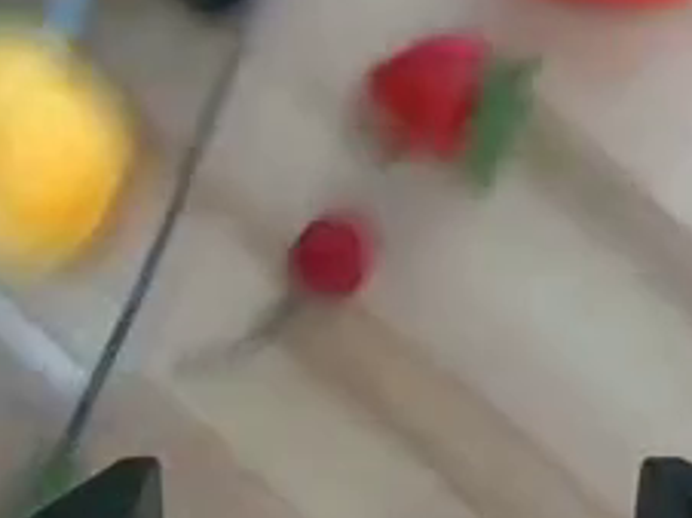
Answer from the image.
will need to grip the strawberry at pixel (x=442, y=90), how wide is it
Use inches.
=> about 1.7 in
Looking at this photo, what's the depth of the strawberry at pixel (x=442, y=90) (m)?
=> about 0.255 m
